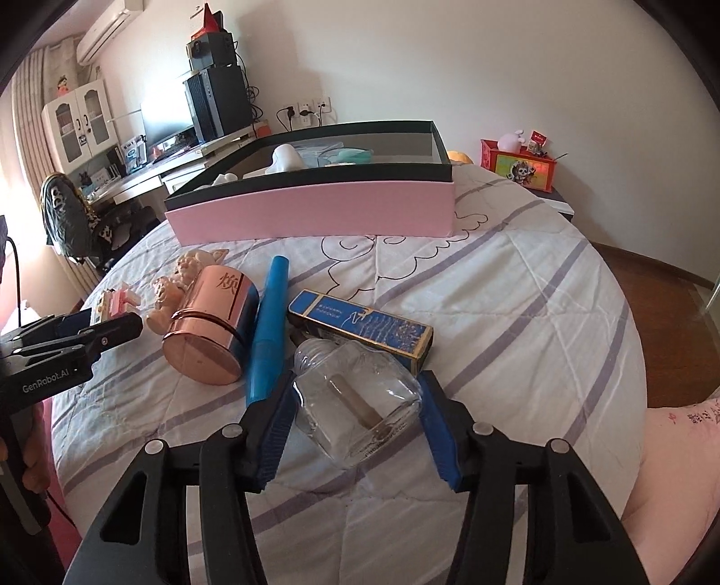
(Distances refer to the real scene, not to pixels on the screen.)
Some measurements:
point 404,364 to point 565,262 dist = 6.2 inches
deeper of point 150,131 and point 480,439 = Point 150,131
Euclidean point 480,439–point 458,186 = 10.7 inches
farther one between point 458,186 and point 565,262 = Point 458,186
